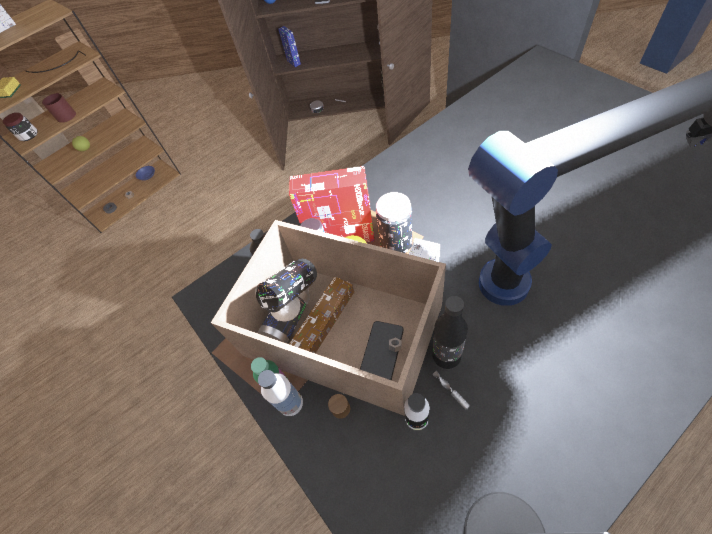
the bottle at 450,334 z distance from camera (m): 0.721
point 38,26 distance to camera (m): 1.692
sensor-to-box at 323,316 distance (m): 0.904
